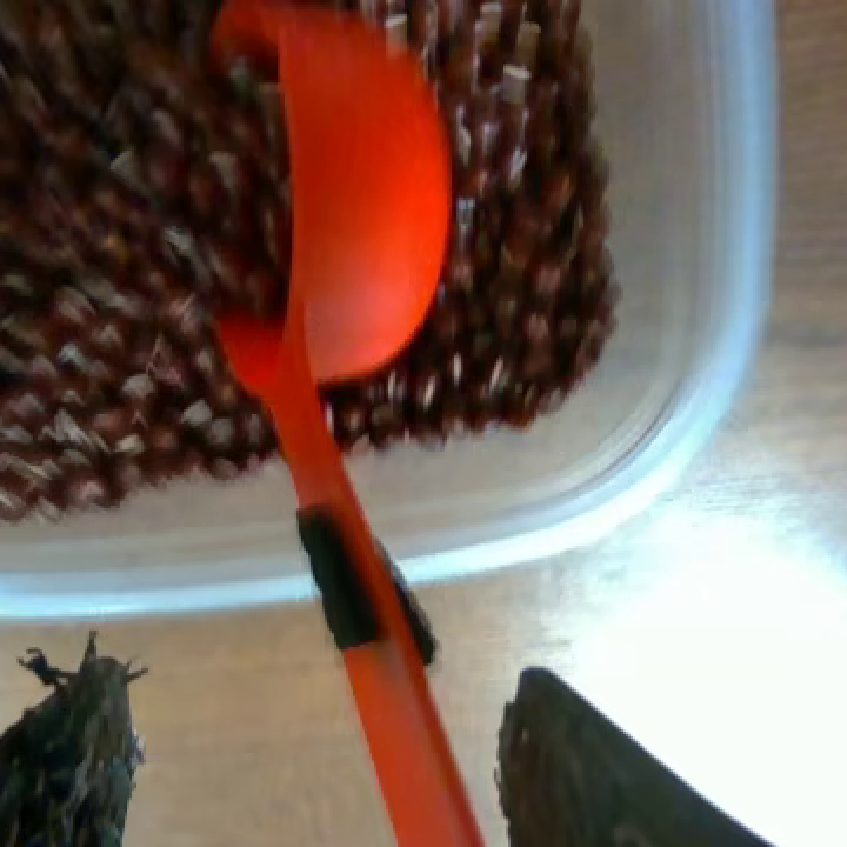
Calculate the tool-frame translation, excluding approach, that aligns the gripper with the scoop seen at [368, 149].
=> Right: 0.6 centimeters and up: 6.0 centimeters.
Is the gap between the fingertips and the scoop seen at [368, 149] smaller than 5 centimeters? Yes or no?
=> No.
